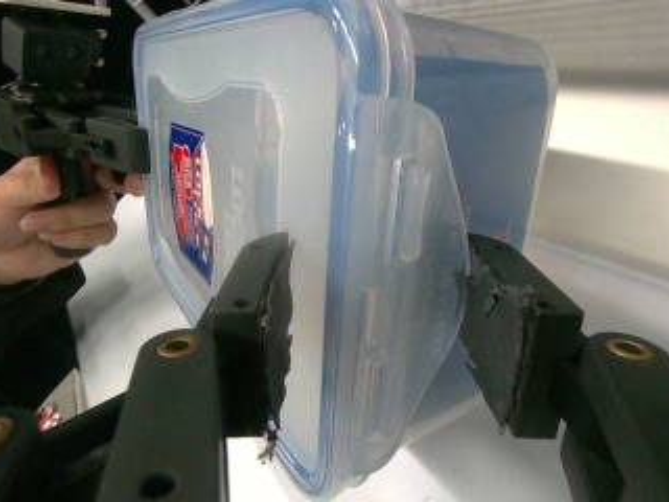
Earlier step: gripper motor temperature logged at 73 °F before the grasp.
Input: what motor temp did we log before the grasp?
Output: 73 °F
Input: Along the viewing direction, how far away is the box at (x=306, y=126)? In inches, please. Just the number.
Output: 3.6
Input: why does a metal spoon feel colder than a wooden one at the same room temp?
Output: Metal conducts heat away from your hand faster than wood does.
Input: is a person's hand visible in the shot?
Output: Yes, at the left.
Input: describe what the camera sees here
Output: Black gripper jaws are around the latch side of a clear plastic container with a blue-edged lid, while a hand holds another black gripper on the left.
